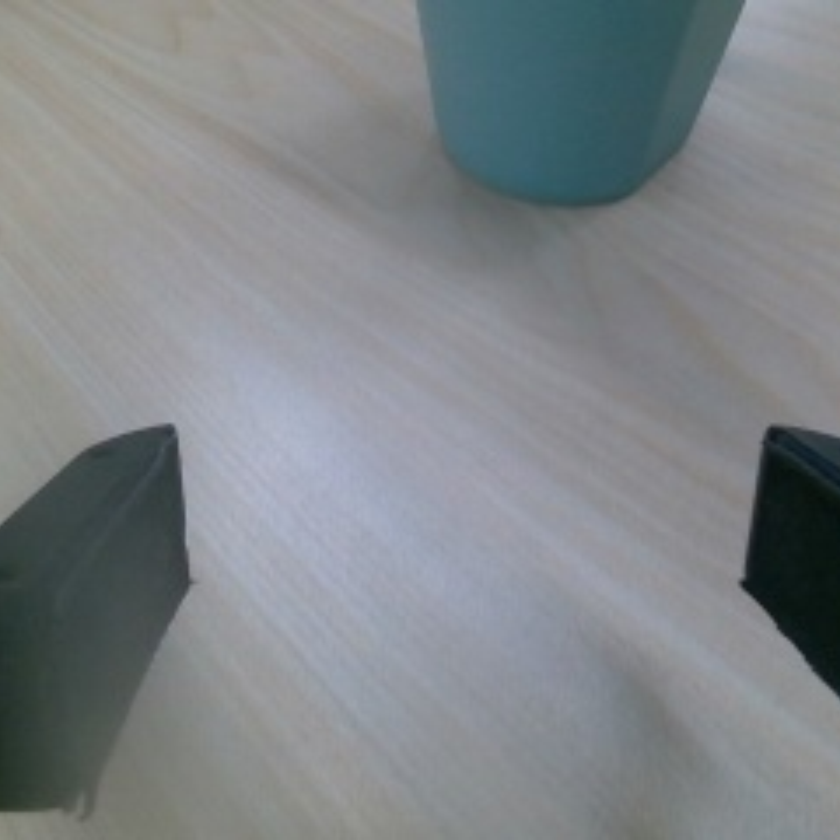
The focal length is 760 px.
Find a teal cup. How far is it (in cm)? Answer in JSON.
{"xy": [568, 78], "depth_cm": 16.9}
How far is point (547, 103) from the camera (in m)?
0.176
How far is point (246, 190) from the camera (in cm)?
21.5
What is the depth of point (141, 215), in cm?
21.3
